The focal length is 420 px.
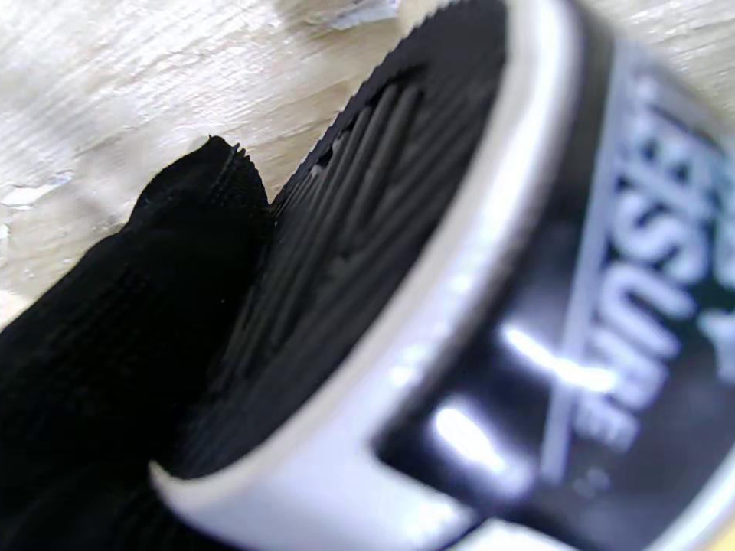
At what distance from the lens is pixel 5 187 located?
14.6 cm

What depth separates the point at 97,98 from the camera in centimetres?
11.7

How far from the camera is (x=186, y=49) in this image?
106 millimetres

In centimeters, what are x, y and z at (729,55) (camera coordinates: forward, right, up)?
(10.8, 8.6, 5.3)

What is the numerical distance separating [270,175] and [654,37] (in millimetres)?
109

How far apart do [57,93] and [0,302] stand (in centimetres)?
17.5

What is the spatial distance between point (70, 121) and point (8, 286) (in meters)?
0.14

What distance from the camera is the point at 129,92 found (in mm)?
116

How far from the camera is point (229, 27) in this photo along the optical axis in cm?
10.2

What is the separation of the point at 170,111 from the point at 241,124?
21mm

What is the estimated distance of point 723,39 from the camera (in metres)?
0.10

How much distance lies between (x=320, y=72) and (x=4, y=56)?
0.09 m

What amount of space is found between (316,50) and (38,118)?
0.09 meters

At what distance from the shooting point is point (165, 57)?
0.11m

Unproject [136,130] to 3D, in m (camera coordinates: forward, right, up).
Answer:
(0.126, -0.072, 0.045)

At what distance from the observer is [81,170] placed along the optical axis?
0.458 feet

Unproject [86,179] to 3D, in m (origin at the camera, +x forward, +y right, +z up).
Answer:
(0.143, -0.100, 0.034)

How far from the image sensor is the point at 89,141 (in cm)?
12.9
